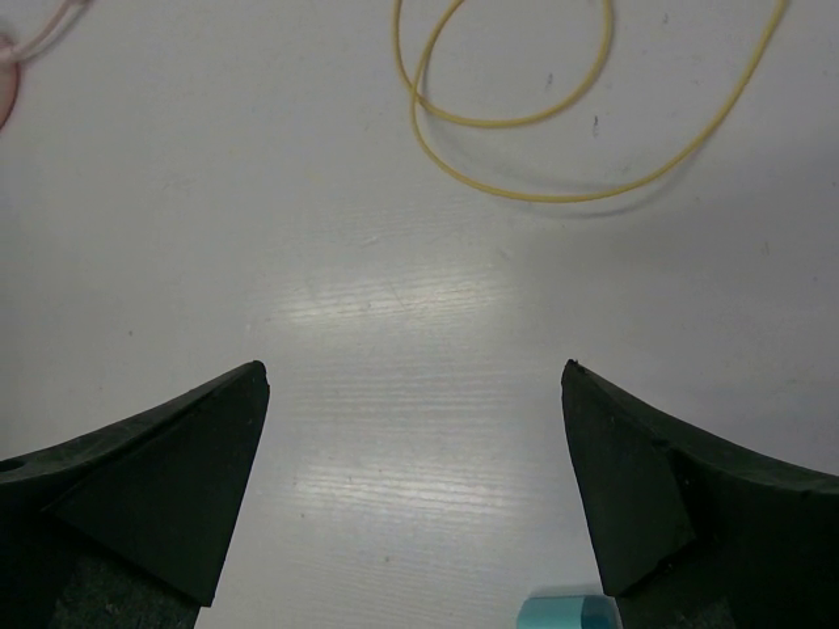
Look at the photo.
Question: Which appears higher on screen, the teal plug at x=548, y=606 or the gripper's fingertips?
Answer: the gripper's fingertips

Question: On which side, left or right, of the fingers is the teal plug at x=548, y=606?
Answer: right

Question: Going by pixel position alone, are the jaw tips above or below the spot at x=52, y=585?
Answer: above

